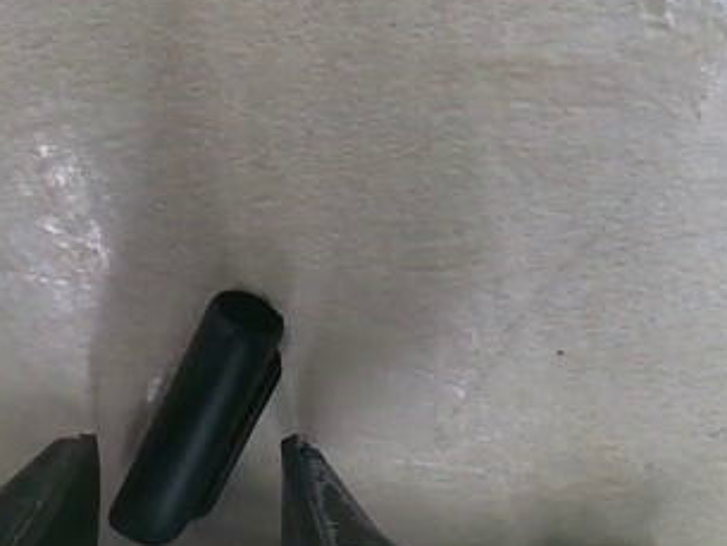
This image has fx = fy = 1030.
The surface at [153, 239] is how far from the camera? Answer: Roughly 13.9 centimetres.
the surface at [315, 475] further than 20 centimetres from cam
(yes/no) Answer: no
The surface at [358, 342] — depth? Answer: Estimated at 14.7 centimetres.
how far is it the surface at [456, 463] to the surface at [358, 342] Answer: ~2.6 centimetres
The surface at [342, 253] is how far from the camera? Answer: 14.0 centimetres, roughly.
